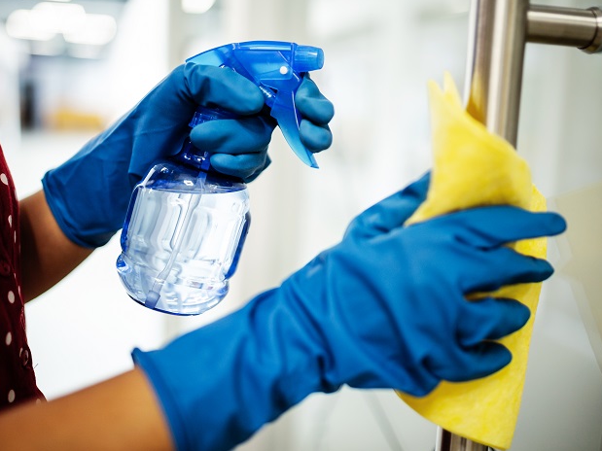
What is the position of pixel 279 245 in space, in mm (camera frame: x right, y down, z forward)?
(-55, 51, 1306)

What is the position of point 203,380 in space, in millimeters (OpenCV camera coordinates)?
(-74, 119, 390)

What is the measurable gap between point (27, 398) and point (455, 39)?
845 millimetres

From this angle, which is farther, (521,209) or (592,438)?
(592,438)

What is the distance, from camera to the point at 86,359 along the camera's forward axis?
100 inches

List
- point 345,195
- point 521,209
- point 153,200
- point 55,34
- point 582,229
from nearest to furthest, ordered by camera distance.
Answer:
point 521,209
point 582,229
point 153,200
point 345,195
point 55,34

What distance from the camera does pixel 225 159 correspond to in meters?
0.64

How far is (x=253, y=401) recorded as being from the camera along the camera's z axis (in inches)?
15.8

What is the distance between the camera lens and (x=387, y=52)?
1.02 meters

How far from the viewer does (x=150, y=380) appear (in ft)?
1.28

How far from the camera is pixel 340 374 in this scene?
1.32ft

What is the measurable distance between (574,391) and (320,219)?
72 centimetres

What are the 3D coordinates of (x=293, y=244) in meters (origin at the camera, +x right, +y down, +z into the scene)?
(-0.02, 0.05, 1.29)

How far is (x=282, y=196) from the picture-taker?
1.28m

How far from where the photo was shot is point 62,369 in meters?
2.41

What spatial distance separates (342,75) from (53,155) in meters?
5.55

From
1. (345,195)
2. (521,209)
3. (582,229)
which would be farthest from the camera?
(345,195)

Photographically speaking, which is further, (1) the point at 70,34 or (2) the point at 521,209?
(1) the point at 70,34

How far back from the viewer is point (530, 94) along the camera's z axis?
2.16ft

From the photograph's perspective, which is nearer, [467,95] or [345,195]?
[467,95]

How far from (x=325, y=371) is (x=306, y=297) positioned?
0.06 m

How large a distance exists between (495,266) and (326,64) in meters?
0.89

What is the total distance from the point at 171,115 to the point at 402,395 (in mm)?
500
